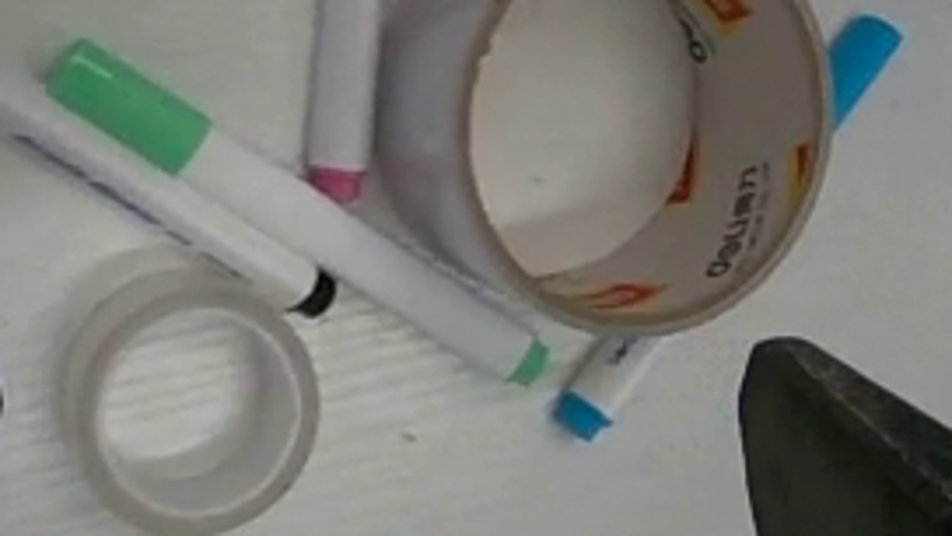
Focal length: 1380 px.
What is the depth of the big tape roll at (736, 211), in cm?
28.4
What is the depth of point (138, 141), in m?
0.27
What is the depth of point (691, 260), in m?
0.30
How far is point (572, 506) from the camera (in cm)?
32.5
